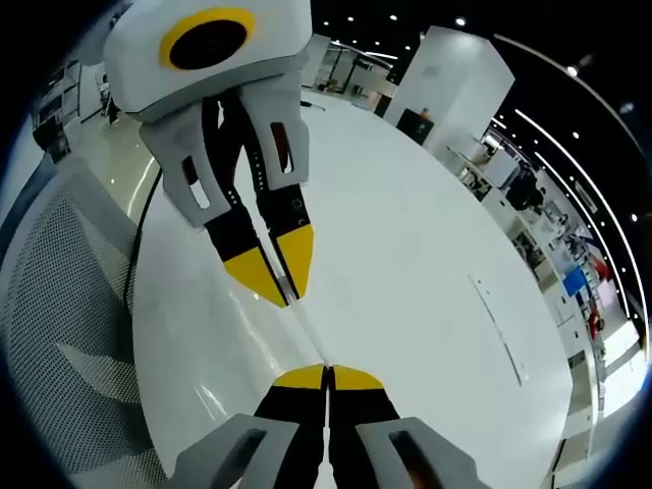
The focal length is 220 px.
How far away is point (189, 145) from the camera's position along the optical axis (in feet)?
0.250

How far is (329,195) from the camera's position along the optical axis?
0.400m

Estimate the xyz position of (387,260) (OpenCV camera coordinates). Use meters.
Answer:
(0.098, 0.002, 0.338)

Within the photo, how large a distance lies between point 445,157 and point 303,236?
2793 millimetres

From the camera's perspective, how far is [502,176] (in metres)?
1.485

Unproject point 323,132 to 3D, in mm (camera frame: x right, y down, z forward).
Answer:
(-13, -426, 641)

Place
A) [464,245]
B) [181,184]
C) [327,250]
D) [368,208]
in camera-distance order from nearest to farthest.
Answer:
[181,184], [327,250], [368,208], [464,245]

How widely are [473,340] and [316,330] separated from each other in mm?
279

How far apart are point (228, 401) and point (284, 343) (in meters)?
0.086

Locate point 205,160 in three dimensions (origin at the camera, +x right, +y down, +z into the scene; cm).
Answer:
(-5.9, -4.7, 8.4)

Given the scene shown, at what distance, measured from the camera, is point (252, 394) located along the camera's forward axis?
164 mm

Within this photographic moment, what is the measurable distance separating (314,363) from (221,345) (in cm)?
9.7

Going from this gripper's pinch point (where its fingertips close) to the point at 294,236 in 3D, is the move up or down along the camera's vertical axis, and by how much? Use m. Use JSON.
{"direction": "up", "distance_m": 0.067}

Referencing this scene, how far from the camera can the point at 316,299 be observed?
0.254m

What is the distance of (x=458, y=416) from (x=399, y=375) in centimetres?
12.8

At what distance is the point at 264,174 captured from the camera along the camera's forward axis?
3.99 inches

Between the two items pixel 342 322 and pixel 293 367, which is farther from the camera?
pixel 342 322

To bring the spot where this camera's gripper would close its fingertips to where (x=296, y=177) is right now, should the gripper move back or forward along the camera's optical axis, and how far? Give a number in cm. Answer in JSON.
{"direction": "back", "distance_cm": 2.2}

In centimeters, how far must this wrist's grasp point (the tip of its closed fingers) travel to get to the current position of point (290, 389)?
5.8

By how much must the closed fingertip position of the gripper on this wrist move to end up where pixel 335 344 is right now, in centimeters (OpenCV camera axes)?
(-0.2, 4.0, 9.7)

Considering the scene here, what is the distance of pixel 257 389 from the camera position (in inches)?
6.66

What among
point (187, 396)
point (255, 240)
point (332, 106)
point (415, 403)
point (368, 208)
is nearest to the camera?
point (255, 240)

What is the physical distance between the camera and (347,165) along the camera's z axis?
1.701 ft

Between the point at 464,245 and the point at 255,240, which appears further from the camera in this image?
the point at 464,245

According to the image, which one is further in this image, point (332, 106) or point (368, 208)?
point (332, 106)

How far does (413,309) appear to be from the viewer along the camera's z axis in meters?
0.292

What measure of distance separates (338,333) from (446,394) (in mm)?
181
